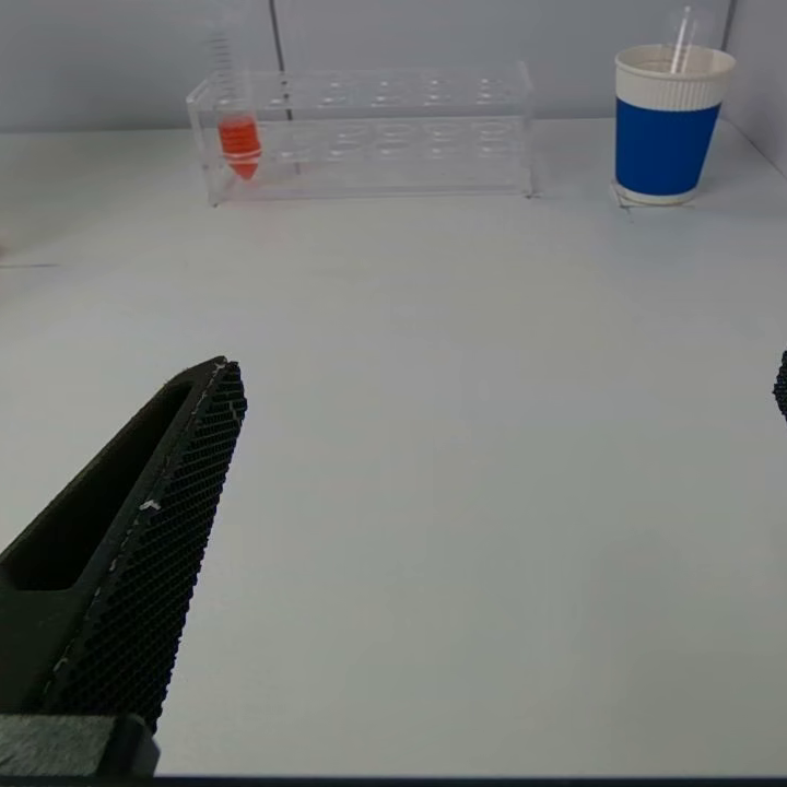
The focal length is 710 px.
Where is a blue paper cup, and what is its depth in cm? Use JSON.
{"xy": [666, 102], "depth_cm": 45.0}
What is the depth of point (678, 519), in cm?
28.0
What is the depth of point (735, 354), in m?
0.37
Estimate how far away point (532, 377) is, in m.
0.35
